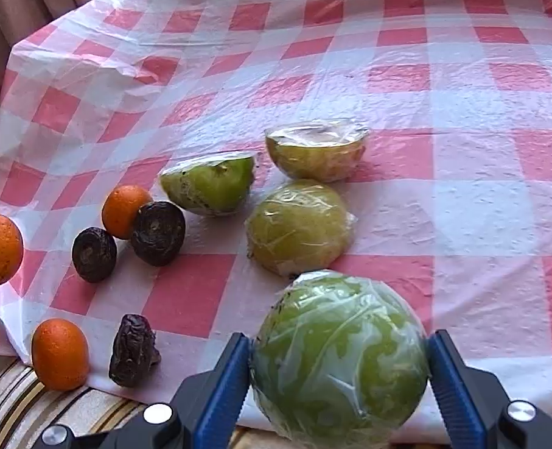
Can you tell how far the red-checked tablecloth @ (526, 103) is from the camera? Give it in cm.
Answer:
around 23.2 cm
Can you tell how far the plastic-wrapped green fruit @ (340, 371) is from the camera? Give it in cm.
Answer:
around 8.9 cm
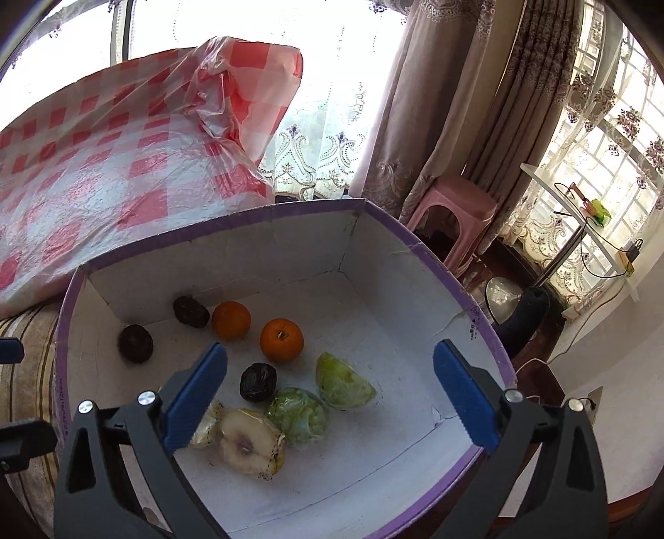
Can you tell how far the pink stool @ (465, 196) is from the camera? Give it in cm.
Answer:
around 89.2 cm
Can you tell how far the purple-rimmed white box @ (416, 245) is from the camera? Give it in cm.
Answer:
around 23.7 cm
